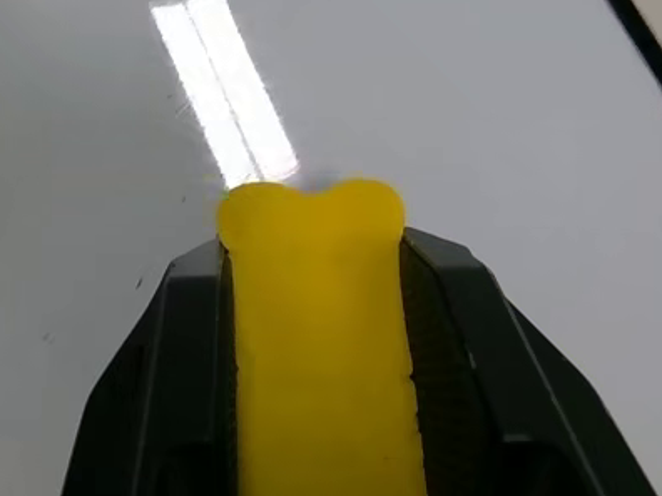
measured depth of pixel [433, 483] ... 0.077m.
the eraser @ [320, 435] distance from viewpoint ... 0.081m.
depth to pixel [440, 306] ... 0.077m.
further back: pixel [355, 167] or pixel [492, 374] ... Pixel [355, 167].
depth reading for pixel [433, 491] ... 0.077m.
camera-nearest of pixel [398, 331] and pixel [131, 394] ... Pixel [131, 394].
